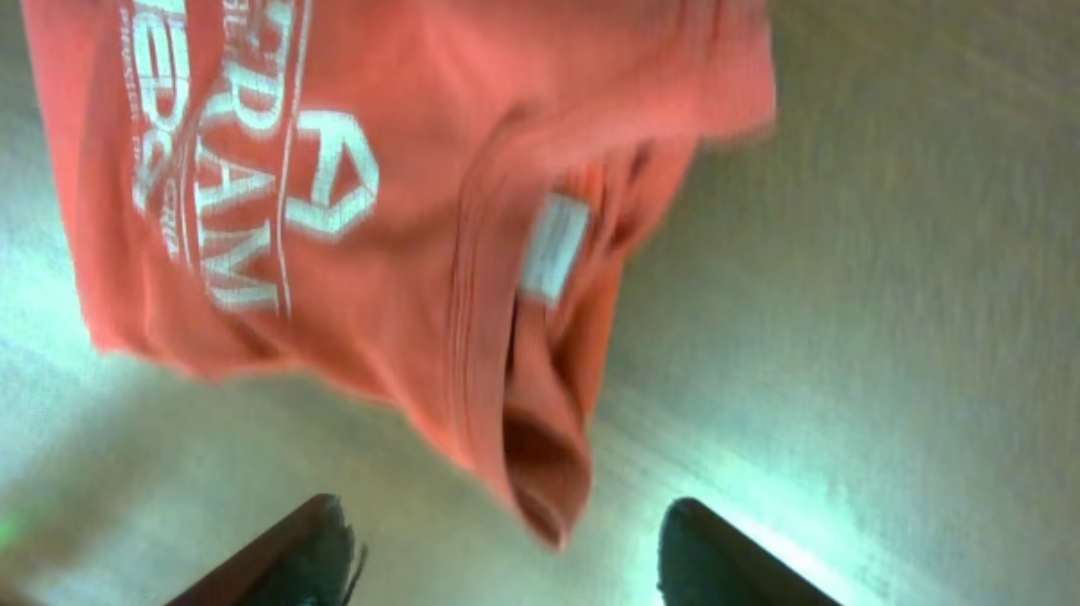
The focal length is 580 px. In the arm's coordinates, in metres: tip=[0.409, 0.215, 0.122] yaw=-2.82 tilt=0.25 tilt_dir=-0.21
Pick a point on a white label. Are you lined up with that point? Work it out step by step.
White label: at (562, 224)
Where the gripper would land: (572, 321)
Gap right in the picture ≈ -0.004 m
Gap up in the picture ≈ 0.033 m
Picture right, in the arm's axes = (cos(yaw), sin(yaw)) = (cos(-2.82), sin(-2.82)) = (-0.949, -0.316)
Picture up, in the arm's axes = (-sin(yaw), cos(yaw)) = (0.316, -0.949)
Move = gap right × picture right + gap up × picture up = -0.004 × (-0.949, -0.316) + 0.033 × (0.316, -0.949) = (0.014, -0.030) m
Target = tip + move = (0.409, 0.215) + (0.014, -0.030) = (0.423, 0.185) m
Length of the move = √(0.014² + (-0.030)²) = 0.033 m
Lined up (within 0.02 m)? 0.033 ≥ 0.02, so no
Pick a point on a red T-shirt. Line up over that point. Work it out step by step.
Red T-shirt: at (371, 170)
Where the gripper would land: (572, 321)
Gap right in the picture ≈ -0.065 m
Gap up in the picture ≈ 0.049 m
Picture right, in the arm's axes = (cos(yaw), sin(yaw)) = (cos(-2.82), sin(-2.82)) = (-0.949, -0.316)
Picture up, in the arm's axes = (-sin(yaw), cos(yaw)) = (0.316, -0.949)
Move = gap right × picture right + gap up × picture up = -0.065 × (-0.949, -0.316) + 0.049 × (0.316, -0.949) = (0.077, -0.026) m
Target = tip + move = (0.409, 0.215) + (0.077, -0.026) = (0.486, 0.189) m
Length of the move = √(0.077² + (-0.026)²) = 0.081 m
Lined up before moving (within 0.02 m)? 0.081 ≥ 0.02, so no
